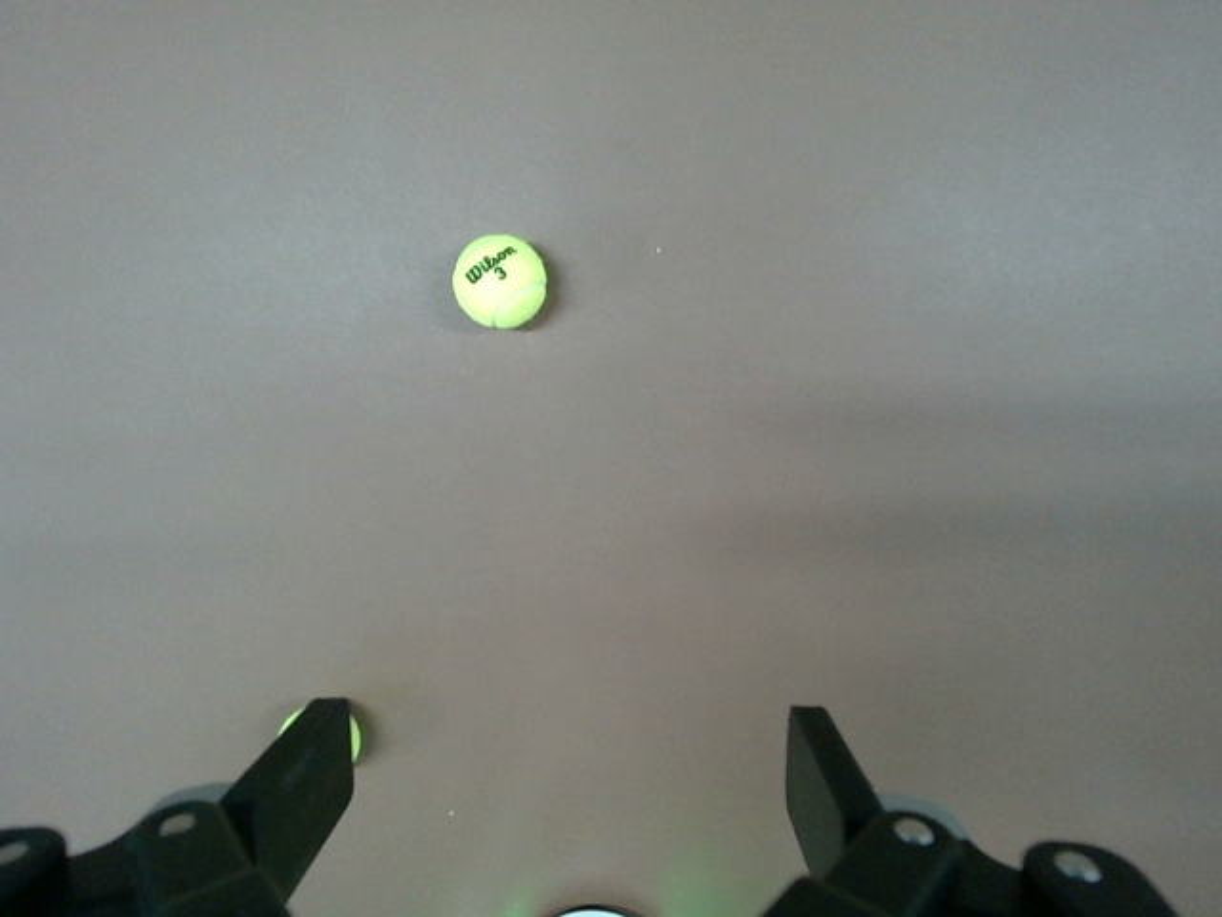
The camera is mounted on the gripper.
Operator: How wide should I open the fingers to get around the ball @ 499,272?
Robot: About 0.066 metres
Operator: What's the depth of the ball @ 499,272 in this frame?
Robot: About 0.524 metres
